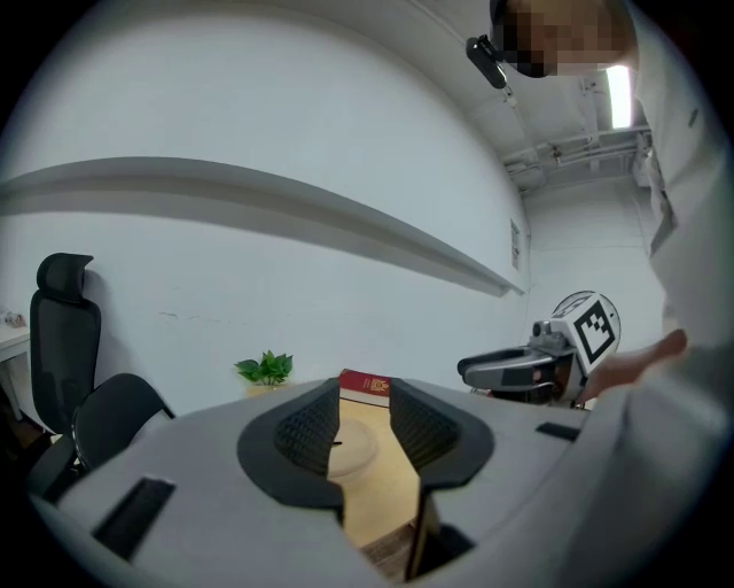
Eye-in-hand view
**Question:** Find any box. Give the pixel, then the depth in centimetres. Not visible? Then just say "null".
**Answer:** (353, 442), 34.0cm

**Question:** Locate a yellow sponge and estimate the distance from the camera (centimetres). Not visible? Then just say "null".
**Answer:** null

